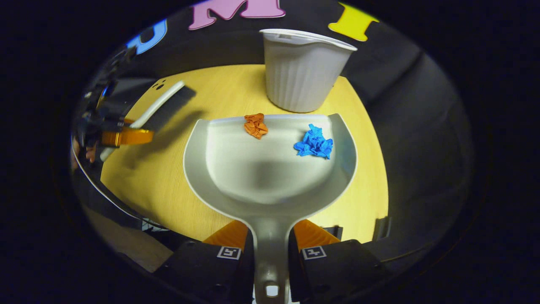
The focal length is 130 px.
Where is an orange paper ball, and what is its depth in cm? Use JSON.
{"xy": [255, 125], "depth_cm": 18.0}
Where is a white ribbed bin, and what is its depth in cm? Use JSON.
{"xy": [301, 69], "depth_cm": 19.9}
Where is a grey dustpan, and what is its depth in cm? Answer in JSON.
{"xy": [270, 177], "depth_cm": 16.5}
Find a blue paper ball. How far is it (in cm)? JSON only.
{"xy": [314, 142], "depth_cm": 17.0}
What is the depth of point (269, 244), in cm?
8.6
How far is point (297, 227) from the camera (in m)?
0.104
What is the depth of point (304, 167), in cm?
16.6
